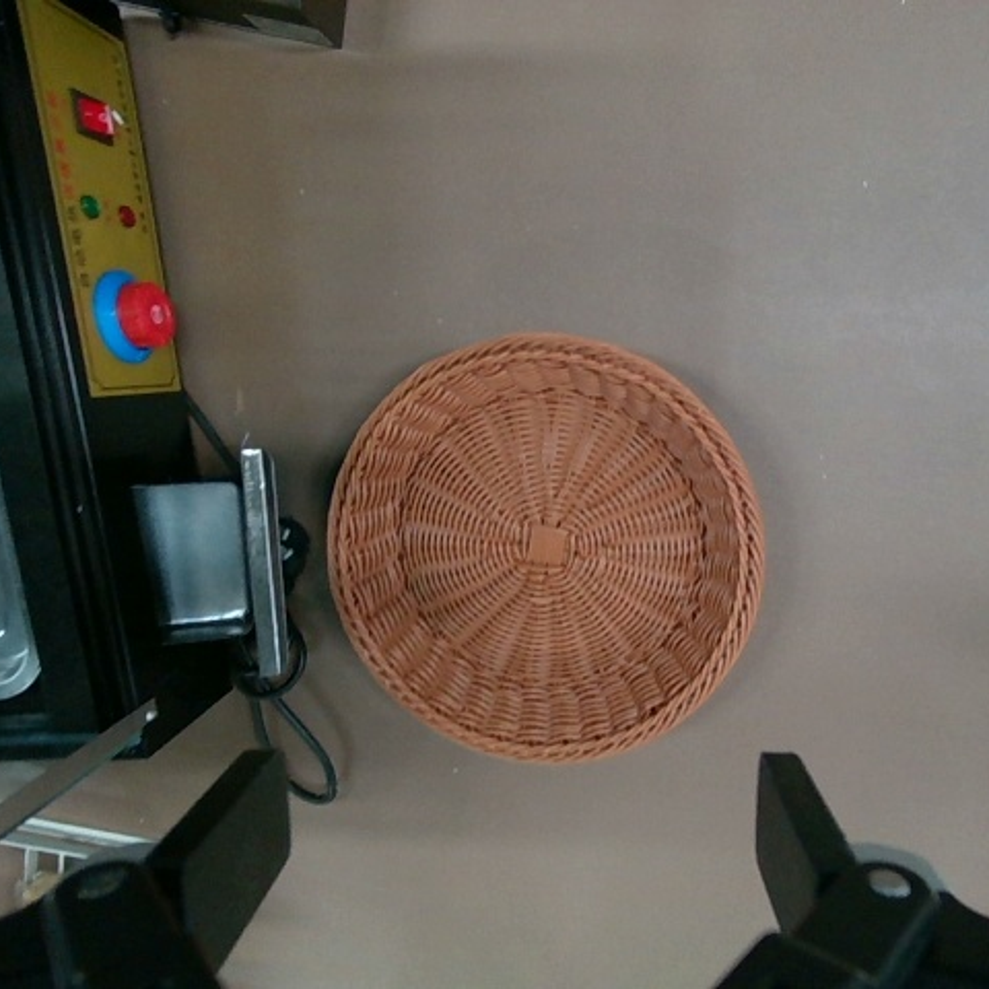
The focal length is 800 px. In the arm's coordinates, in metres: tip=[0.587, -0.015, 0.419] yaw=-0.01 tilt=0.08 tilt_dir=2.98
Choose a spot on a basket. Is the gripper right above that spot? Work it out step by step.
Basket: pixel (544, 536)
Going straight down, the gripper lands at: (612, 491)
Offset right in the image: about -0.048 m
Offset up in the image: about -0.032 m
Image right, in the arm's axes = (cos(yaw), sin(yaw)) = (cos(-0.01), sin(-0.01)) = (1.000, -0.010)
Image up, in the arm's axes = (-sin(yaw), cos(yaw)) = (0.010, 1.000)
Move = offset right * image right + offset up * image up = -0.048 * (1.000, -0.010) + (-0.032) * (0.010, 1.000) = (-0.048, -0.032) m
Goal = tip + move = (0.587, -0.015) + (-0.048, -0.032) = (0.539, -0.047) m
Distance to move = sqrt((-0.048)^2 + (-0.032)^2) = 0.058 m
Lined up (within 0.02 m)? 0.058 >= 0.02, so no
